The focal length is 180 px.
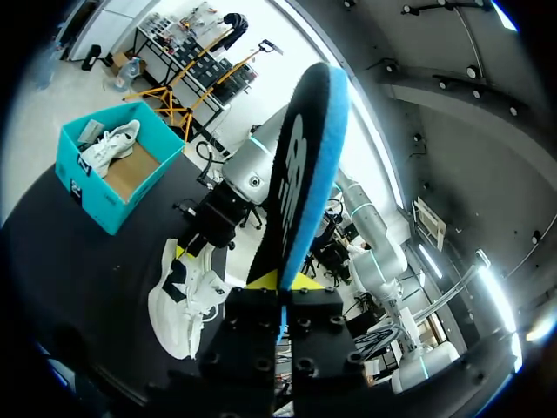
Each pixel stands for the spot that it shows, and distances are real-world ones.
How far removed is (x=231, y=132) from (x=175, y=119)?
1.07m

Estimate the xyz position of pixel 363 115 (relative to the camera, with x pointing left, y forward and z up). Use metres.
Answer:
(-1.499, 2.892, 1.662)

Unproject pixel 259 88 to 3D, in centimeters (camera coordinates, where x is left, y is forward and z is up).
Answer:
(38.7, 263.4, 196.1)

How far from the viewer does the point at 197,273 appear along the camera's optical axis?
315 mm

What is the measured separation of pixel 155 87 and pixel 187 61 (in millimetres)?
843

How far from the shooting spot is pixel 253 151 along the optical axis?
27.7cm

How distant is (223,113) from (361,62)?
2.63 meters

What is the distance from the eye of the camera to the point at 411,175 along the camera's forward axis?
3691 millimetres

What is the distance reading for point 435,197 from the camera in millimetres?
3657

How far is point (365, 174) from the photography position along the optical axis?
3897 millimetres

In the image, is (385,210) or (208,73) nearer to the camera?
(208,73)

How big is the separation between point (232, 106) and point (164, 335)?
10.632 ft

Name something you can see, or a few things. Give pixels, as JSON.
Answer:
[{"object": "insole", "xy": [305, 166]}]

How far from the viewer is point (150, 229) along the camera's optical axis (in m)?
0.45

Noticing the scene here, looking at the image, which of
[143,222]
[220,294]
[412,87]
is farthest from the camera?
[412,87]

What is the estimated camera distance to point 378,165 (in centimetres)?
377.3

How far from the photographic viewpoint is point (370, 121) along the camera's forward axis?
2.88 metres

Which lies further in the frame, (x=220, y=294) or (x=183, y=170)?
(x=183, y=170)
